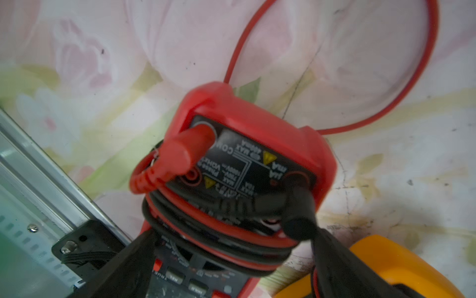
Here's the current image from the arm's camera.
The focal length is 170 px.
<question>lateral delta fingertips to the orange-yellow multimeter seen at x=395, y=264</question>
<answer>Right 10.1 centimeters.</answer>
